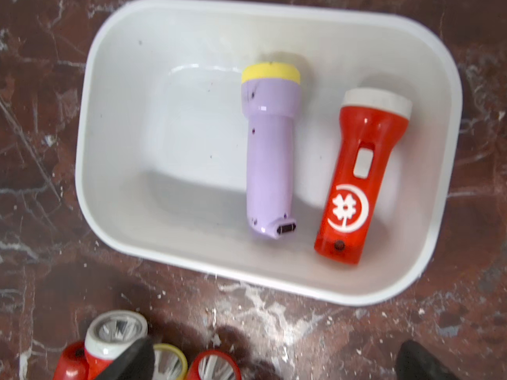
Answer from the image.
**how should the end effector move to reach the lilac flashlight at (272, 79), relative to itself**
The lilac flashlight at (272, 79) is 0.002 m left, 0.075 m up and 0.143 m forward.

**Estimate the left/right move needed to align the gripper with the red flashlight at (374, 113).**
About 0.066 m right, I think.

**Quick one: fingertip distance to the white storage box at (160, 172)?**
Distance is 0.202 m.

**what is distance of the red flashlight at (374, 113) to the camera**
It's roughly 0.175 m from the lens.

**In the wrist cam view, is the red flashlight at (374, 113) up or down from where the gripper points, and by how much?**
You need 0.057 m up.

